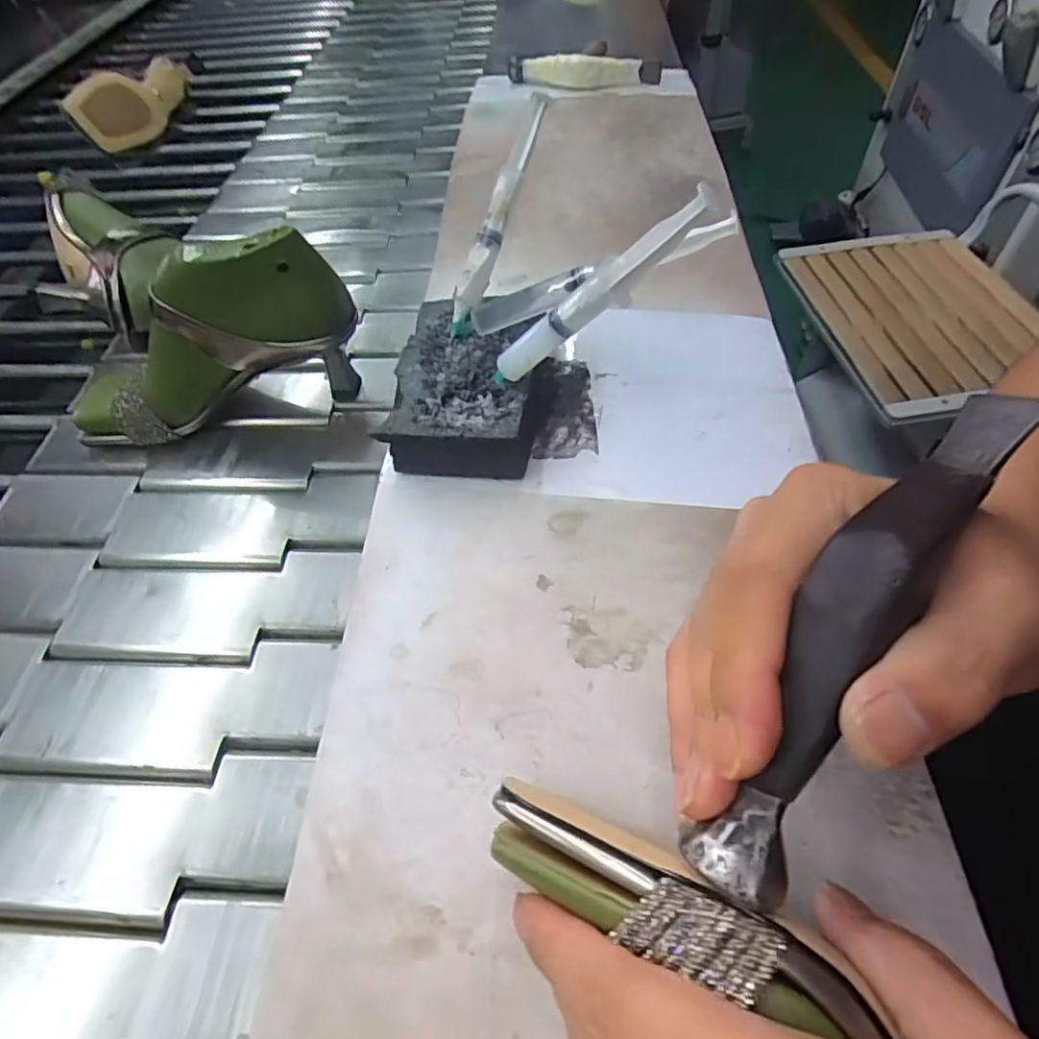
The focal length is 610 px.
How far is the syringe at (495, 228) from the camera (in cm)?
36.5
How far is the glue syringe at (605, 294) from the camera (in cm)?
29.8
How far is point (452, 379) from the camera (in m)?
0.351
